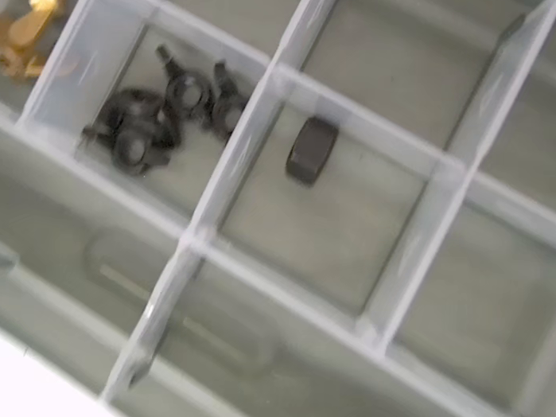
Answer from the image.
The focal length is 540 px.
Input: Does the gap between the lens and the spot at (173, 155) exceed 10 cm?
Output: yes
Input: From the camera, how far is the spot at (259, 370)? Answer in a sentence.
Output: In camera coordinates, the spot at (259, 370) has a depth of 23.1 cm.
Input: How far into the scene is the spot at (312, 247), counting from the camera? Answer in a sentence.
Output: Seen from the camera, the spot at (312, 247) lies at a depth of 22.9 cm.
